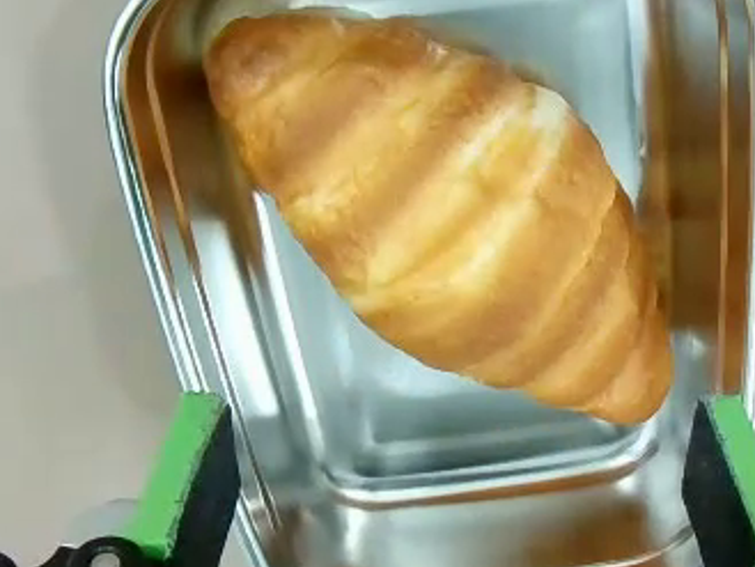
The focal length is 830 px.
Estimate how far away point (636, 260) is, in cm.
19.5
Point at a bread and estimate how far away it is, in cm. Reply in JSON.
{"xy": [466, 212], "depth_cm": 16.9}
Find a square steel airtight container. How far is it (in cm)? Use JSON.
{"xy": [421, 503], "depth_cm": 24.2}
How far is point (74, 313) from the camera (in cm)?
22.6
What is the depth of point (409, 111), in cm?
17.1
